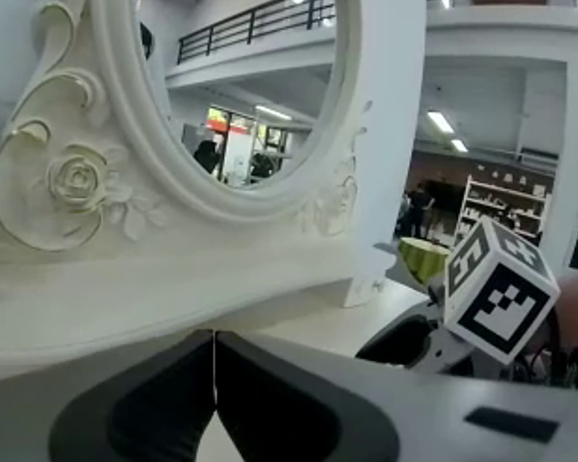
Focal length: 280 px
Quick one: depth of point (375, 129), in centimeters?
69.4 centimeters.
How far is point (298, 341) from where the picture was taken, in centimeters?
41.9 centimeters.
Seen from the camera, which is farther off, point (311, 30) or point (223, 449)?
Point (311, 30).
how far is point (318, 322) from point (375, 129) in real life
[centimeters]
48.2 centimeters.
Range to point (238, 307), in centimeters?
30.4 centimeters.
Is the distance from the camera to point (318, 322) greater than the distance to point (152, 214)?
Yep.
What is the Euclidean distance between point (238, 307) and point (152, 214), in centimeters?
15.0 centimeters.
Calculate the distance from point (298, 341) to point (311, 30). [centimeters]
416.2 centimeters.
